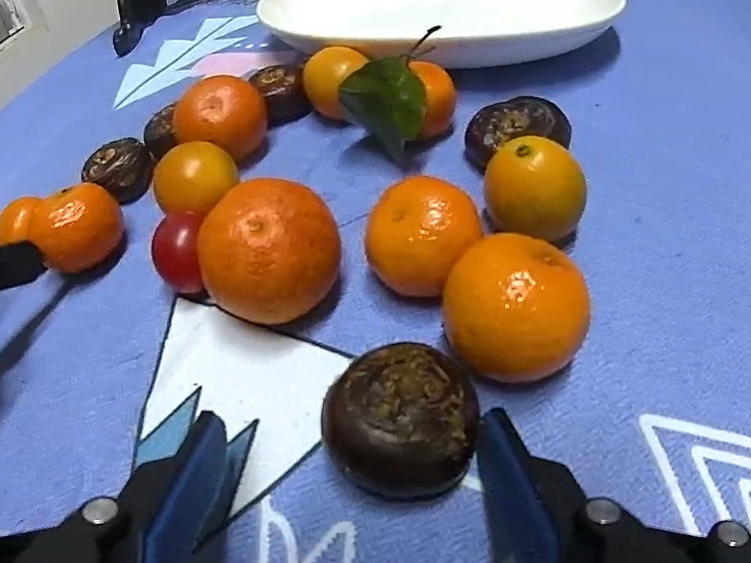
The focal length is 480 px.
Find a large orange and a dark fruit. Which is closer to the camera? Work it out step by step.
Large orange: at (425, 220), depth: about 13.8 cm
Dark fruit: at (399, 423), depth: about 10.7 cm
Compare the depths: 10.7 < 13.8
Closer to the camera: dark fruit
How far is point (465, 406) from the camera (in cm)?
11.1
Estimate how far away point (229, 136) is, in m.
0.202
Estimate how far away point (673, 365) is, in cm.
12.1
